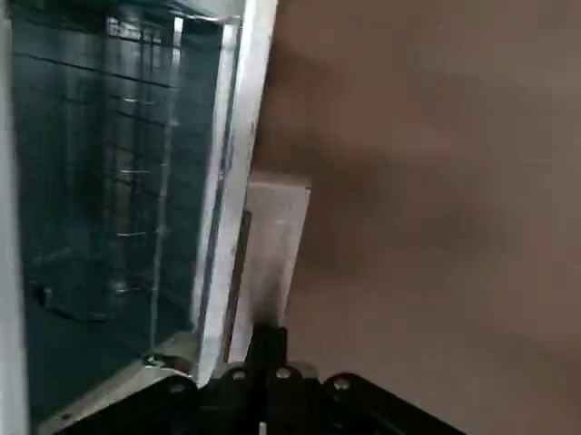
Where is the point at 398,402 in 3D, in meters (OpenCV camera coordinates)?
(0.028, 0.048, 0.090)

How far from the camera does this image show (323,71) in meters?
0.249

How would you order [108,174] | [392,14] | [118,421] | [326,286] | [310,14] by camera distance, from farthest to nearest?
[108,174], [326,286], [310,14], [392,14], [118,421]

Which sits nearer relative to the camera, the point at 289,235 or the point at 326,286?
the point at 289,235

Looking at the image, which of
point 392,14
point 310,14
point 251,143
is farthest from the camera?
point 310,14

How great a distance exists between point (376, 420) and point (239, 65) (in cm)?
11.6

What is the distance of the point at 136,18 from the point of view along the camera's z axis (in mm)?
262

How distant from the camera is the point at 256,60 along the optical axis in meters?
0.119

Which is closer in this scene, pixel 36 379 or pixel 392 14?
pixel 392 14

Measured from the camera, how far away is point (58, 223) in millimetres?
315

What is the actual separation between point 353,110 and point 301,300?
0.158 m

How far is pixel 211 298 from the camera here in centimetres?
13.9

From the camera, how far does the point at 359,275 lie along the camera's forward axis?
0.272 metres

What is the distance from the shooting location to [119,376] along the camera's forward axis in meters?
0.259

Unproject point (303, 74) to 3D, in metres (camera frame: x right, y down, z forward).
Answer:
(0.009, -0.106, 0.256)

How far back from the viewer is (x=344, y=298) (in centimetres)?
28.1

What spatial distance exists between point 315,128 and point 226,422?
0.705 ft

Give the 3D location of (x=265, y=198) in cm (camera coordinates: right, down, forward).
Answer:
(-1.0, -0.7, 13.0)

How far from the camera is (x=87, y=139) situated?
0.993ft

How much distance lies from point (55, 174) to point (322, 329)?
26.8 centimetres

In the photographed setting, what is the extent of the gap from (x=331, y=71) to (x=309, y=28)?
0.113 ft

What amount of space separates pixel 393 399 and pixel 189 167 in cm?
22.7

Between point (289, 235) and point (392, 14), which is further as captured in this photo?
point (392, 14)
